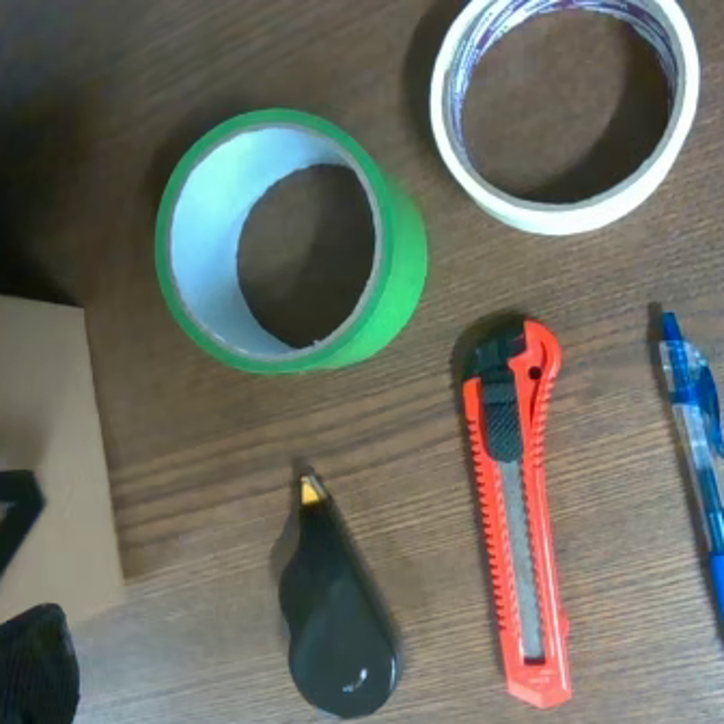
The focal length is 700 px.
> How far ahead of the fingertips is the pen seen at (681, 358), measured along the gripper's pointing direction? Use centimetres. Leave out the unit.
16.1
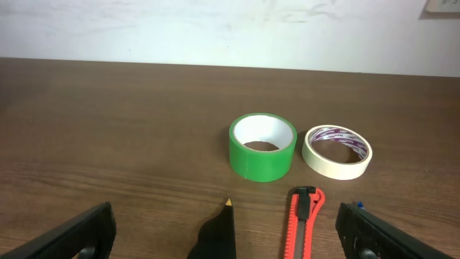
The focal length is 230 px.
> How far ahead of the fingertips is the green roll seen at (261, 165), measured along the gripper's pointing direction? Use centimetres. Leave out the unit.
17.3
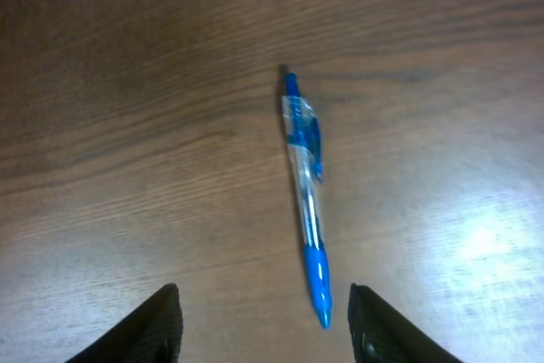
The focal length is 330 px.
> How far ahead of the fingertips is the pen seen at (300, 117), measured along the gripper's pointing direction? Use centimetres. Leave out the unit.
8.8
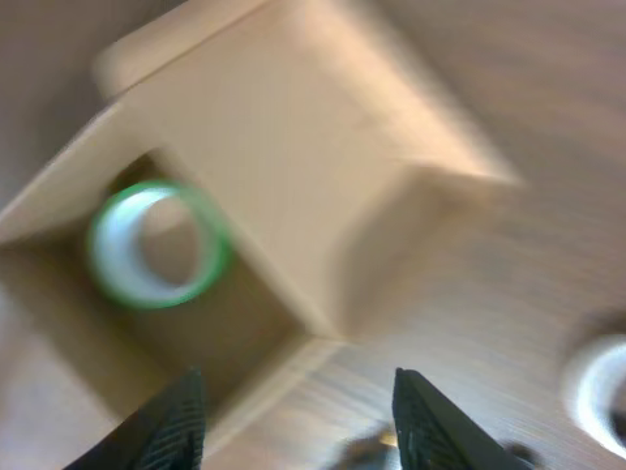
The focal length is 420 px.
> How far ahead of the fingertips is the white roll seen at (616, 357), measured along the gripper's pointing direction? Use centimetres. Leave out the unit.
17.5
